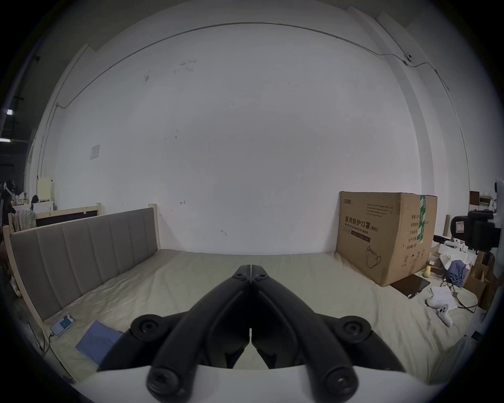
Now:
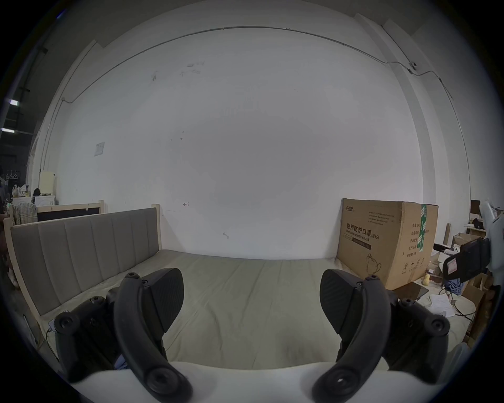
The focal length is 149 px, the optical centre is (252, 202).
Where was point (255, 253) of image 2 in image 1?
[253, 249]
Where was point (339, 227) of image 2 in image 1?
[337, 220]
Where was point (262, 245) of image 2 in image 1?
[260, 240]
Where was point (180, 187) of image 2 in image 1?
[176, 185]
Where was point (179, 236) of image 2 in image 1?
[177, 235]
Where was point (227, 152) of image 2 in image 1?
[222, 149]
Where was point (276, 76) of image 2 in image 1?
[269, 71]
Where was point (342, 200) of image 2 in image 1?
[340, 193]
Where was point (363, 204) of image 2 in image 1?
[361, 196]
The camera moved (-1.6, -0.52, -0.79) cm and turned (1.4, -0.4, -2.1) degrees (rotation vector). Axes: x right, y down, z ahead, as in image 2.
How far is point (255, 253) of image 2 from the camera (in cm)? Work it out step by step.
Match in image 1: (253, 249)
Lens distortion: small
With the camera's turn undone = (253, 249) rotated by (-1.4, 0.4, 2.1) degrees = (252, 253)
Shift in x = 252 - 255 = -3 px, too small to triangulate
Depth by eye ≈ 110.6 cm
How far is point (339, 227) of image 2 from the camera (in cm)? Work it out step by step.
Match in image 1: (337, 220)
Lens distortion: too large to triangulate
Depth by eye ≈ 109.3 cm
